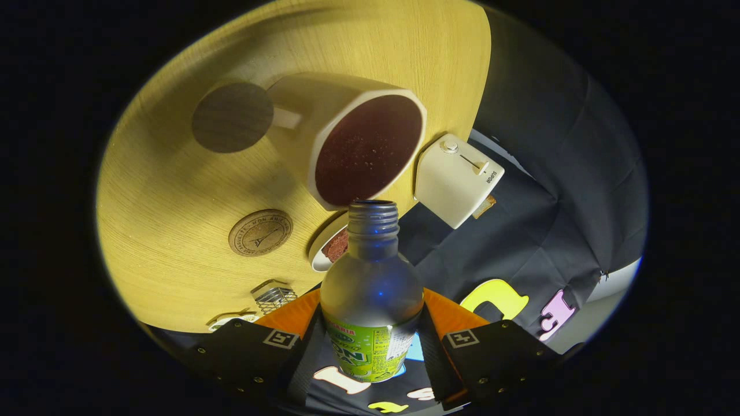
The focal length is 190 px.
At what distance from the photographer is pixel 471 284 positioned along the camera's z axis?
630 mm

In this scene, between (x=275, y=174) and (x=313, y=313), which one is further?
(x=275, y=174)

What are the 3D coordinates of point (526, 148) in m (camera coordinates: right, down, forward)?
(0.710, -0.362, 0.619)

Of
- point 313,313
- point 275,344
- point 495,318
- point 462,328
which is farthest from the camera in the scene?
point 495,318

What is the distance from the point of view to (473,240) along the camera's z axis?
2.246 ft

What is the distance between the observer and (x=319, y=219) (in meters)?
0.279

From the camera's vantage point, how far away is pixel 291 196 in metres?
0.200

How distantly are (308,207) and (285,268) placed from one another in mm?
161

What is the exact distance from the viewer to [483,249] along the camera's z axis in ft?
2.186

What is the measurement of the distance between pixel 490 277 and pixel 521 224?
316mm

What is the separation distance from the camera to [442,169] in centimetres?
33.8

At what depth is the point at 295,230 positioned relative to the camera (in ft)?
0.831

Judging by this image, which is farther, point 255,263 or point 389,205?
point 255,263

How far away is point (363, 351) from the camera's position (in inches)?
3.53

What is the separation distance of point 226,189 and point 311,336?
0.147 metres

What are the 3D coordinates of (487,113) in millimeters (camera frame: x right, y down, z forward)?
(523, -546, 643)

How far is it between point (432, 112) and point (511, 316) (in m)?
0.915

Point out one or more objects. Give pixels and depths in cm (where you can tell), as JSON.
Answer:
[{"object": "round cork coaster", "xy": [261, 232], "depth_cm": 19.3}, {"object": "small wire rack", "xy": [274, 297]}, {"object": "cream toaster", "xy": [457, 179], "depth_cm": 32.7}, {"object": "pale cup", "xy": [347, 144]}, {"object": "bottle", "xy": [372, 300], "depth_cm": 8.6}, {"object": "small white dish", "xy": [329, 245]}]
